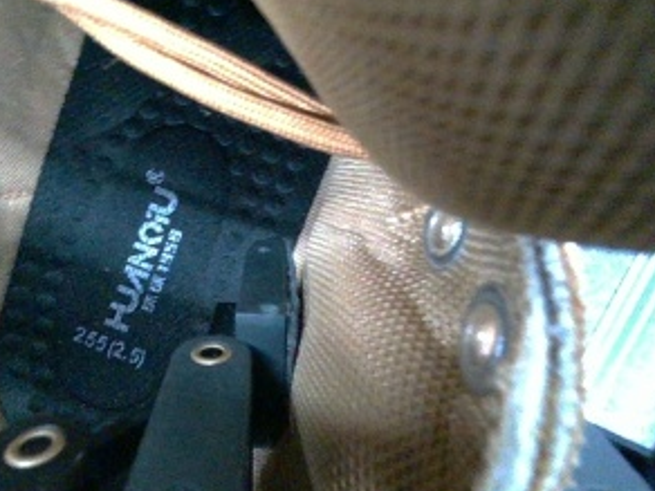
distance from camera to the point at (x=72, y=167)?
Maybe 5.0 inches.

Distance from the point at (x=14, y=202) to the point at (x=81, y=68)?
Just about 1.6 inches.

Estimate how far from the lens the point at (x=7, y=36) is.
Close to 4.2 inches.

